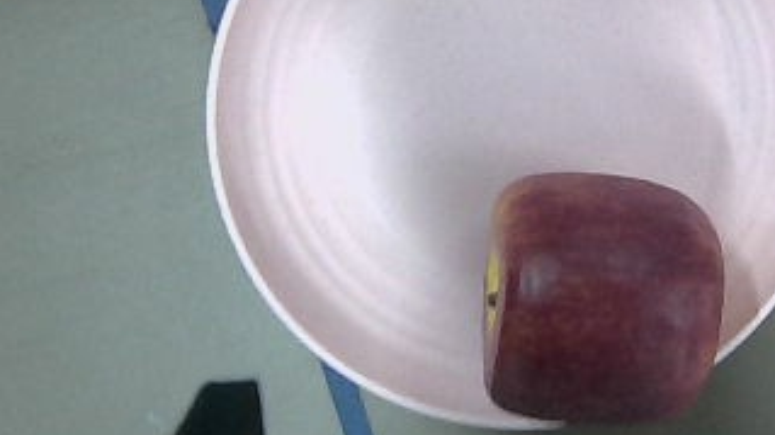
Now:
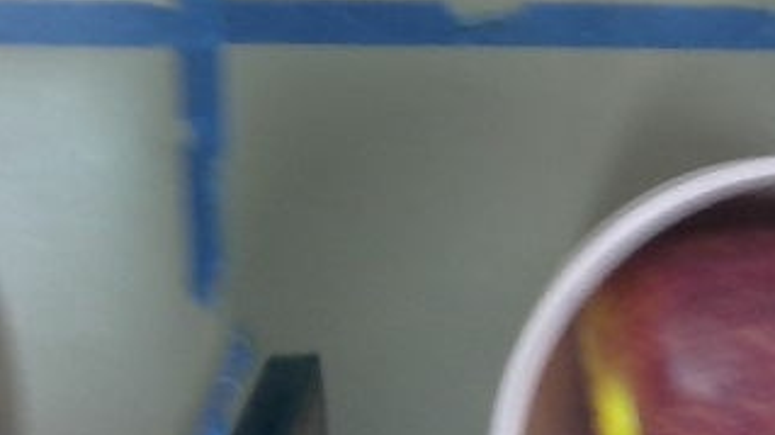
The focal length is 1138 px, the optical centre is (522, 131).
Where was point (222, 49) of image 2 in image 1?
out of view
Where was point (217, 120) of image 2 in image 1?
out of view
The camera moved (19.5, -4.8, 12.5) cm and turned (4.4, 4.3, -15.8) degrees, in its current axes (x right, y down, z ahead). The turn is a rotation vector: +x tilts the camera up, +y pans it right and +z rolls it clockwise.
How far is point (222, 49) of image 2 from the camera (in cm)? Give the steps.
Same point in image 1: out of view, so can't triangulate
Depth by eye: about 24.6 cm
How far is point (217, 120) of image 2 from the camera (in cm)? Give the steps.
Same point in image 1: out of view, so can't triangulate
Depth by eye: about 24.8 cm
